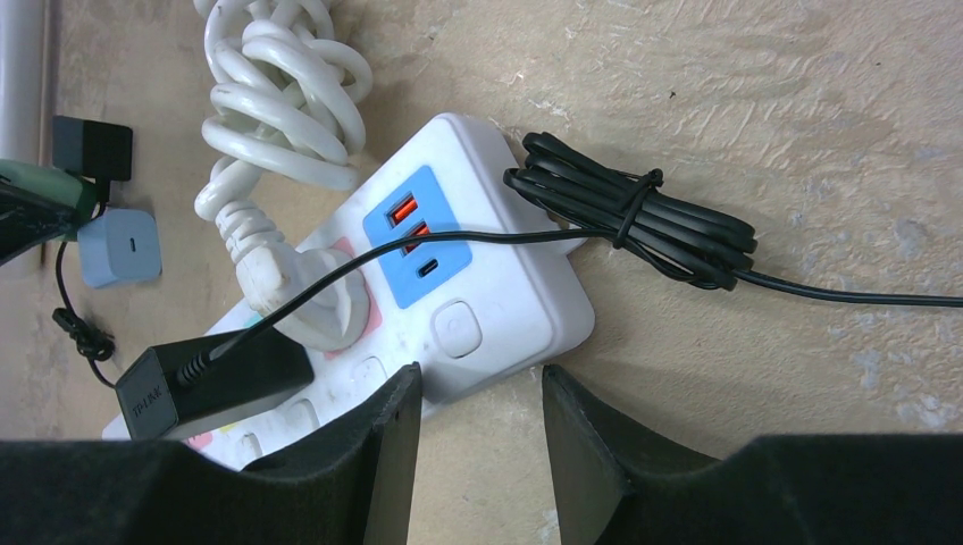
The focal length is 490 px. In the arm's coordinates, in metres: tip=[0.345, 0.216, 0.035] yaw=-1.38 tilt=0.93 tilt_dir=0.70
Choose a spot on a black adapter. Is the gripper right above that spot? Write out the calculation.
Black adapter: pixel (172, 411)
Spot straight below the gripper: (484, 366)
Error right in the picture ≈ -0.072 m
Error up in the picture ≈ -0.013 m
Picture right, in the arm's axes = (cos(yaw), sin(yaw)) = (cos(-1.38), sin(-1.38)) = (0.190, -0.982)
Picture up, in the arm's axes = (-sin(yaw), cos(yaw)) = (0.982, 0.190)
Move = error right * picture right + error up * picture up = -0.072 * (0.190, -0.982) + (-0.013) * (0.982, 0.190) = (-0.026, 0.068) m
New position = tip + move = (0.345, 0.216) + (-0.026, 0.068) = (0.319, 0.284) m
Length of the move = sqrt((-0.026)^2 + 0.068^2) = 0.073 m
Lined up (within 0.02 m)? 0.073 >= 0.02, so no
